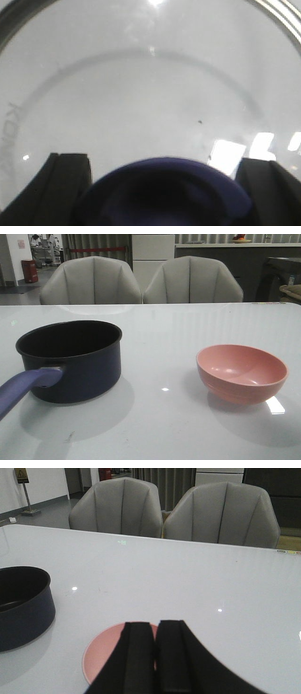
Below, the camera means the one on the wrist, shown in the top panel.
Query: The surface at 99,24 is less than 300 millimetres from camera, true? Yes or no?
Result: Yes
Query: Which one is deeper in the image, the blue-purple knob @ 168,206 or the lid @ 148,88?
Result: The lid
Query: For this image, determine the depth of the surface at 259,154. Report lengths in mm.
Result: 203 millimetres
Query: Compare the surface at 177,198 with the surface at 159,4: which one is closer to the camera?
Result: The surface at 177,198
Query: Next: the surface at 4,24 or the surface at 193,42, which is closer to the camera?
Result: The surface at 4,24
